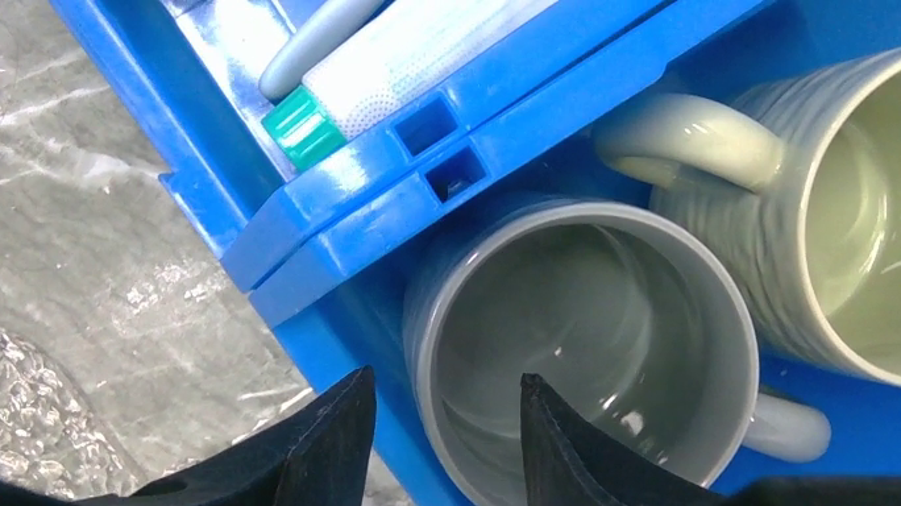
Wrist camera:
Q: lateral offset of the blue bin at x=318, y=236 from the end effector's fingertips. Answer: 2.4 centimetres left
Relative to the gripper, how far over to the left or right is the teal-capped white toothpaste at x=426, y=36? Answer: 0.8 centimetres left
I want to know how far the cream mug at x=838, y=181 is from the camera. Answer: Roughly 22.2 centimetres
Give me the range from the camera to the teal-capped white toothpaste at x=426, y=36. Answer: Roughly 18.3 centimetres
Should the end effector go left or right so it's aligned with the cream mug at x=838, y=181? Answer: Right
